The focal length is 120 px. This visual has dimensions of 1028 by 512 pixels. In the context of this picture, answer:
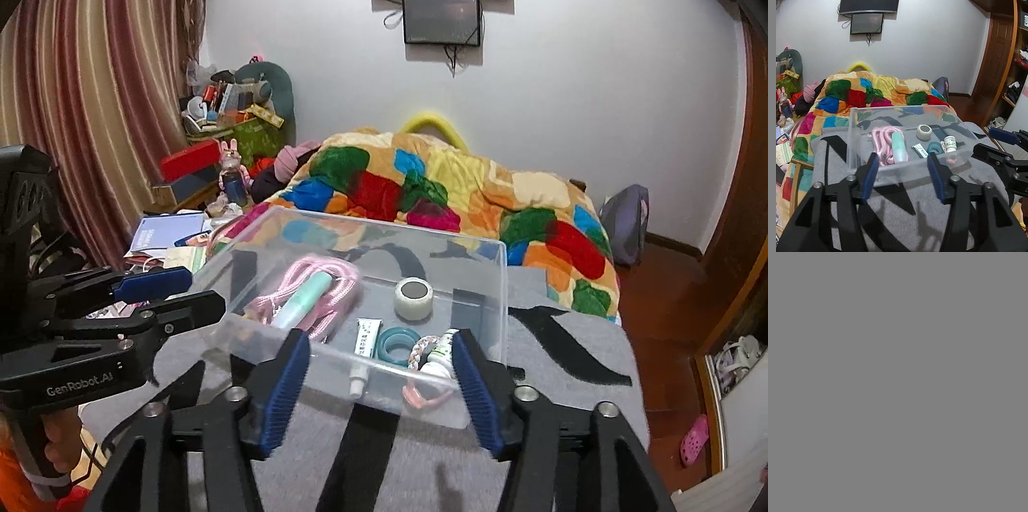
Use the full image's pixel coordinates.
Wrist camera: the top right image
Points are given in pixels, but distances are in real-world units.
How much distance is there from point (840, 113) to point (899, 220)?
564 mm

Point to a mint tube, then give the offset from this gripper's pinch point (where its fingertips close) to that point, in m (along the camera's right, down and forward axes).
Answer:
[899,149], offset (-0.007, 0.009, 0.085)

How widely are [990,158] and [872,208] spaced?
7.49 inches

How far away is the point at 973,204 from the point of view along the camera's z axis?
16.8cm

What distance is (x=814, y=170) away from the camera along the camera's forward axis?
19.0 centimetres

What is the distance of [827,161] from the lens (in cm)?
21.2

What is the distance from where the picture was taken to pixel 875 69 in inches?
59.42

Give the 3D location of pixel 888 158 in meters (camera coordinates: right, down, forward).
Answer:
(-0.025, 0.060, 0.215)

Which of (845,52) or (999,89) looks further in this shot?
(845,52)

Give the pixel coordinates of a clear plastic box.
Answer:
(853, 135)

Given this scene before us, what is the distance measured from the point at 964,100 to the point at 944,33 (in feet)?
4.533

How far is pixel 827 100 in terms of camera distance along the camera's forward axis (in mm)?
556

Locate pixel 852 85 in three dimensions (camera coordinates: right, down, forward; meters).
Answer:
(-0.293, -0.241, 0.637)

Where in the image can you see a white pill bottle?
(950,143)

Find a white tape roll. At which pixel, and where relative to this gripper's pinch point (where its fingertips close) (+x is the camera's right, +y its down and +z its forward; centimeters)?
[924,131], offset (5.3, -1.9, 16.1)

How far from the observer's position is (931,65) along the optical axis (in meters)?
1.679

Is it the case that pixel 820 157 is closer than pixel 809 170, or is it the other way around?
pixel 820 157

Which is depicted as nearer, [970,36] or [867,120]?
[867,120]

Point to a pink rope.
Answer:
(880, 141)

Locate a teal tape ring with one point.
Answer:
(934, 148)

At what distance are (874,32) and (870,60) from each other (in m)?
0.412

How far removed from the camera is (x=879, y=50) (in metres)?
1.344

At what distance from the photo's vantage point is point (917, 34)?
1284 mm
